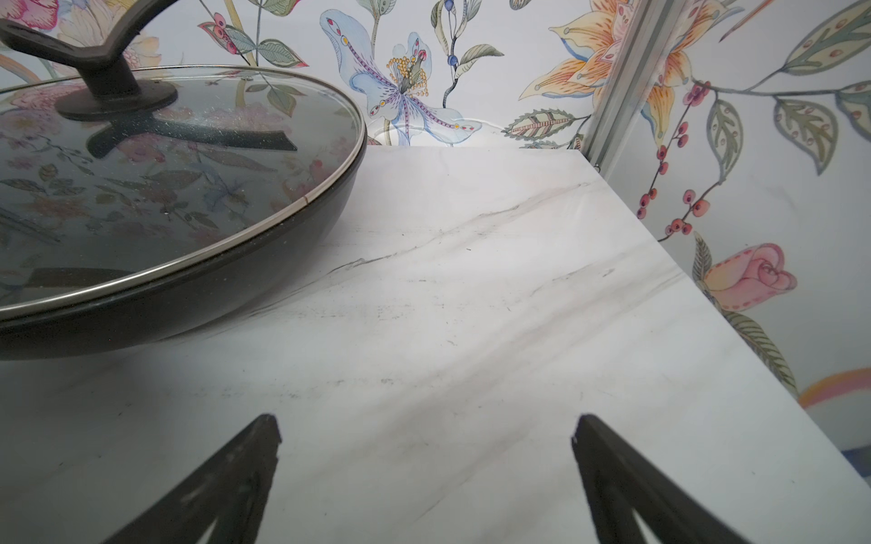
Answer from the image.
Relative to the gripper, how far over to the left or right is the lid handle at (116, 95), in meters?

0.185 m to the left.

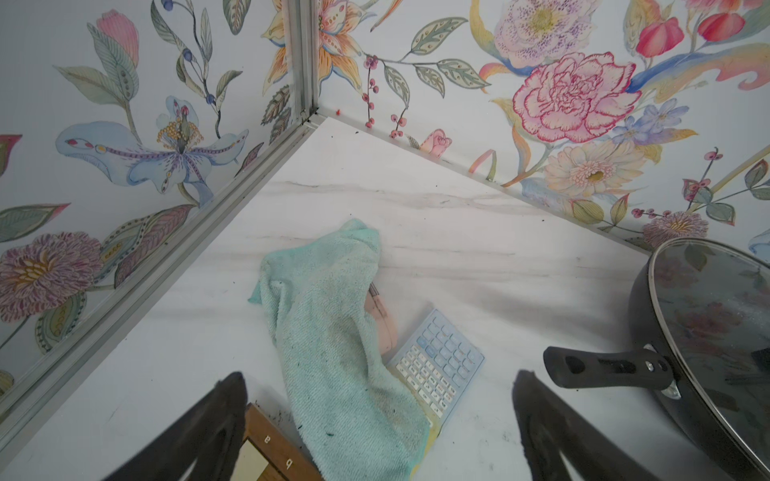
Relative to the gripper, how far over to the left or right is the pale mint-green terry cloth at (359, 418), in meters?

0.020 m to the left.

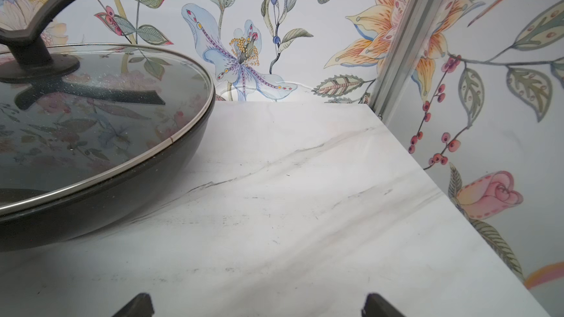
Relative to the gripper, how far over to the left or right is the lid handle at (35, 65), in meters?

0.185 m to the left.

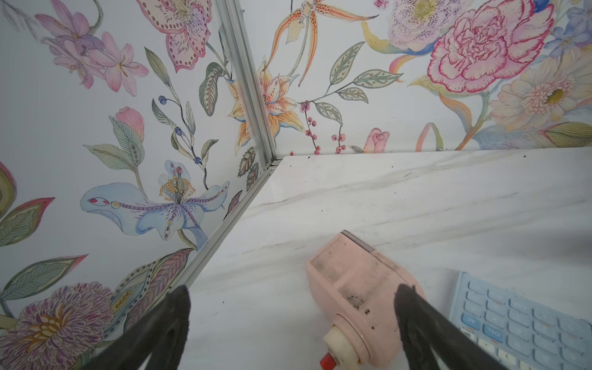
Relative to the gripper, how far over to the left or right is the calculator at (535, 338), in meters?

0.171 m to the right.

